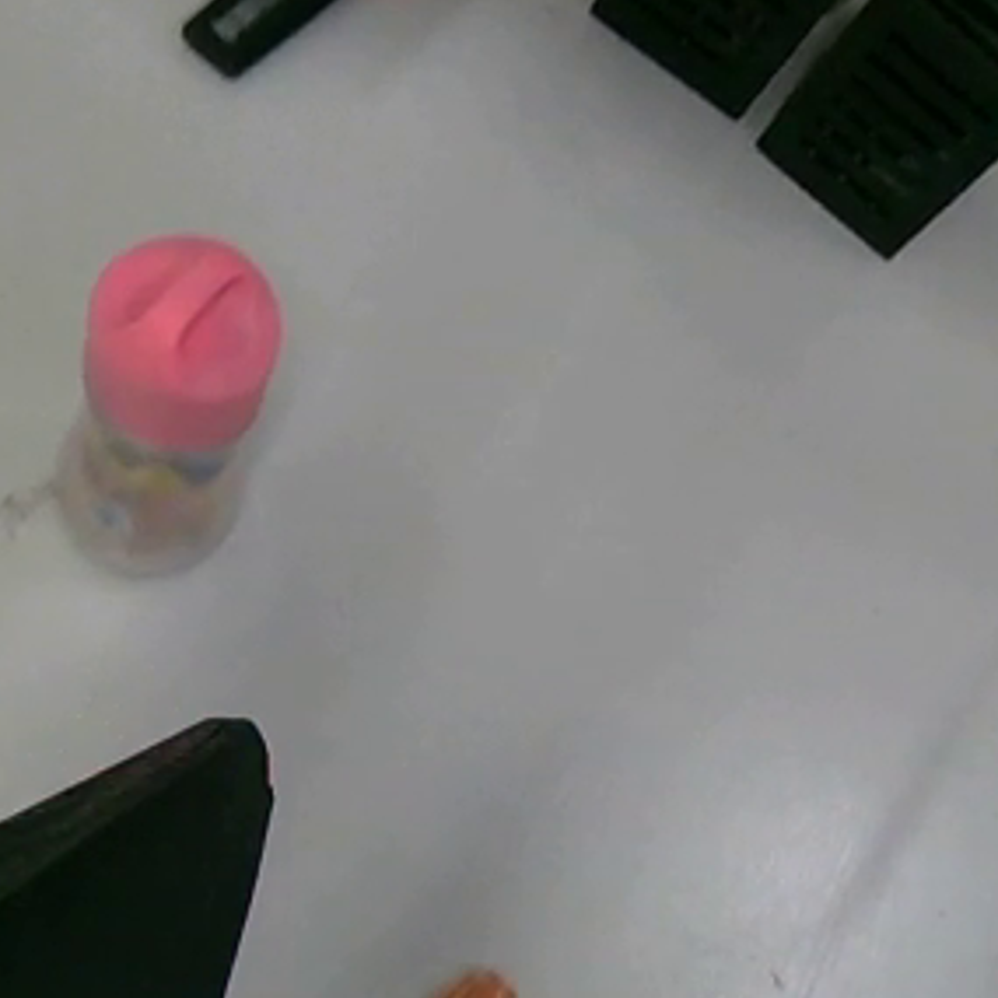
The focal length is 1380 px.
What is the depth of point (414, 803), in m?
0.423
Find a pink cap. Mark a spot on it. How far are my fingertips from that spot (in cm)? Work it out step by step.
Where the fingertips would meet: at (630, 765), depth ~ 14.9 cm
Pink cap: at (183, 320), depth ~ 30.0 cm
Ahead = object depth - fingertip depth = 30.0 - 14.9 = 15.1 cm
Right of the fingertips ~ -10.4 cm
Down from the fingertips ~ -8.0 cm
Distance = sqrt(ahead**2 + right**2 + down**2) = sqrt(15.1**2 + (-10.4)**2 + (-8.0)**2) = 20.0 cm
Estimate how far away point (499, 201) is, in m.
0.505
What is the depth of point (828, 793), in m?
0.489
